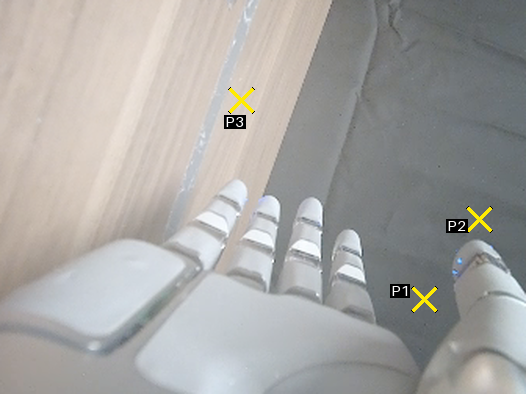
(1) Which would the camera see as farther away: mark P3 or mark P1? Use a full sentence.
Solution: Between mark P3 and mark P1, the object deeper in the scene is mark P1.
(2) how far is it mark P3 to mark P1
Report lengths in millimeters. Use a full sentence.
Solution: Measured point to point, mark P3 and mark P1 are 355 millimetres apart.
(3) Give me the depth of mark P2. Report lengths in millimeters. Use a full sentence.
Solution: The range from the camera to mark P2 is 432 millimetres.
